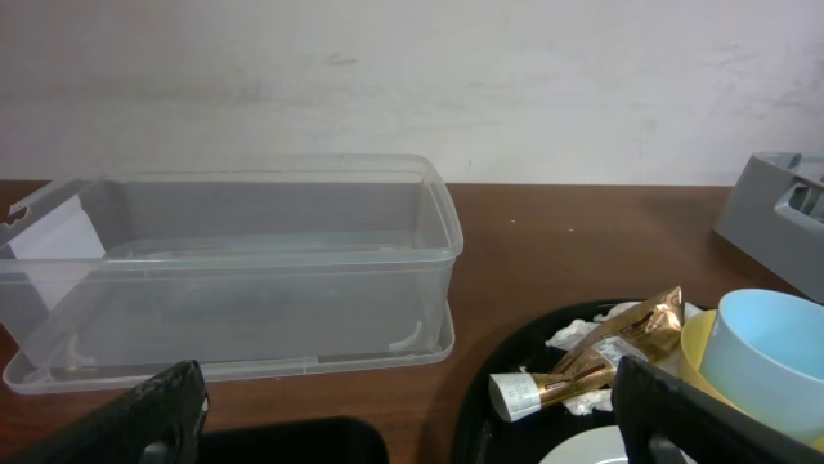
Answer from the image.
With respect to the gripper tips, the lateral displacement of the light-blue cup is 188 millimeters right.
Projected onto the approach axis, the distance from the fingertips to the light-blue cup comes to 97 millimeters.
